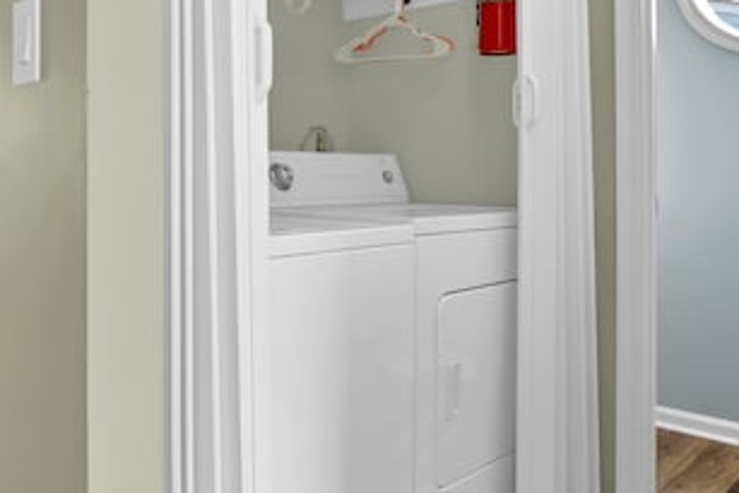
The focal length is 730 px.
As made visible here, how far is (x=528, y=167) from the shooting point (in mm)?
2006

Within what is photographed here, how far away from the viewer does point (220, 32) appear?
103cm

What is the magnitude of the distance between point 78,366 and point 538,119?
141cm

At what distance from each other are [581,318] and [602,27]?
32.7 inches

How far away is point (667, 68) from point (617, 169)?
1.40 metres

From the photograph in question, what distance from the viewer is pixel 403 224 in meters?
1.64

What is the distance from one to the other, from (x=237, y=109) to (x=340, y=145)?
1587mm

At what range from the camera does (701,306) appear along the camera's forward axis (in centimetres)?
339

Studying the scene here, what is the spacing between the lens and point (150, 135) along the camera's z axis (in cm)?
101

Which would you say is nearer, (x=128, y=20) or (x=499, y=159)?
(x=128, y=20)

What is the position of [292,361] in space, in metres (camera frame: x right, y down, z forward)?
(-0.15, 0.21, 1.38)

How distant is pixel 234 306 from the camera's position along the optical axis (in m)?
1.07

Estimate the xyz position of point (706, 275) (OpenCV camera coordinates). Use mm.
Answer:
(1338, 93, 3368)

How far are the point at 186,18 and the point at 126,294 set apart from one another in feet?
1.34

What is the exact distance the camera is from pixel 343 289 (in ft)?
4.85

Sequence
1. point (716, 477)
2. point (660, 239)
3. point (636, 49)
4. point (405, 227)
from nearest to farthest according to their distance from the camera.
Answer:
point (405, 227) < point (636, 49) < point (716, 477) < point (660, 239)

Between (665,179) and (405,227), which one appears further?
(665,179)

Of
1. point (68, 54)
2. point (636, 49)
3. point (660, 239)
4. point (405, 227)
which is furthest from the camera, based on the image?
point (660, 239)

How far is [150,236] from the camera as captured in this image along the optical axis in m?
1.03

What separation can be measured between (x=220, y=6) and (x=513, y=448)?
151cm

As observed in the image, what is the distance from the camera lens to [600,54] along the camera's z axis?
2.23 m

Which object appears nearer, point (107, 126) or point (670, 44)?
point (107, 126)

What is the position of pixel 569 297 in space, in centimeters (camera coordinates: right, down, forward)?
(52, 13, 217)
